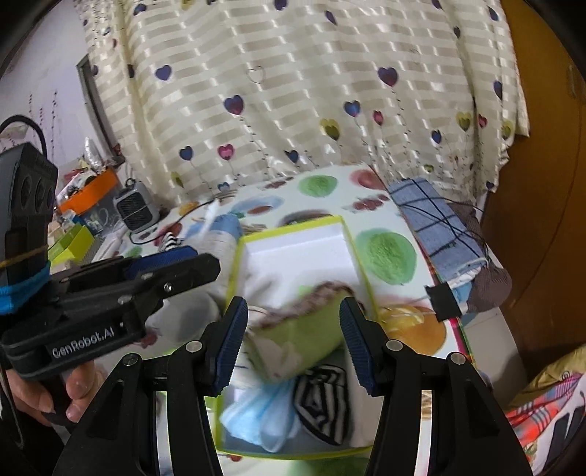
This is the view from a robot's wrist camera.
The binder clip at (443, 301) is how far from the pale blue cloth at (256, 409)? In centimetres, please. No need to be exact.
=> about 22 cm
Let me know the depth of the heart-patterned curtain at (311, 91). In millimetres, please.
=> about 511 mm
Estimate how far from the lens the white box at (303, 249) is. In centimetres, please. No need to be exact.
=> about 33 cm
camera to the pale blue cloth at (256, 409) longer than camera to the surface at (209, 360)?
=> yes
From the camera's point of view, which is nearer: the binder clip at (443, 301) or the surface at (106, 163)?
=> the binder clip at (443, 301)
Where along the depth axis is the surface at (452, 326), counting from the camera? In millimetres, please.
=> about 181 mm
